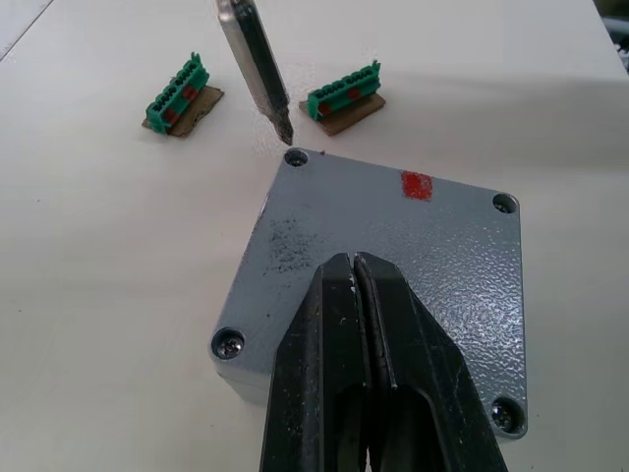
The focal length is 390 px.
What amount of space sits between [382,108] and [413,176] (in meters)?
0.107

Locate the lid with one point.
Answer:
(393, 224)

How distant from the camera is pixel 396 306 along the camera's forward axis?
79 mm

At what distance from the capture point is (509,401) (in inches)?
3.45

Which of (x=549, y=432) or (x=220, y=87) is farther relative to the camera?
(x=220, y=87)

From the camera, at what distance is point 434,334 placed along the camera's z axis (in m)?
0.073

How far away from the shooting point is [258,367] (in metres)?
0.085

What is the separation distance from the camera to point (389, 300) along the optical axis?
81 mm

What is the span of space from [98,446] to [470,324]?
116 mm

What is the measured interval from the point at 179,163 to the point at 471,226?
0.137 m

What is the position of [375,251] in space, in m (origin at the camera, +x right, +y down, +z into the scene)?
(0.016, 0.004, 0.106)

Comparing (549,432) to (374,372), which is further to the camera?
(549,432)

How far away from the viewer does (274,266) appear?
101mm

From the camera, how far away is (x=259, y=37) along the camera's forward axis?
0.335 feet

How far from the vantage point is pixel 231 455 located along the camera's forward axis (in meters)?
0.119

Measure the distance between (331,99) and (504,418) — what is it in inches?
6.21

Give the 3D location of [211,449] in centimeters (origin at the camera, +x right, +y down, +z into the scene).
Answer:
(-3.2, 6.7, 12.0)

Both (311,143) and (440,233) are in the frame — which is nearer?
(440,233)
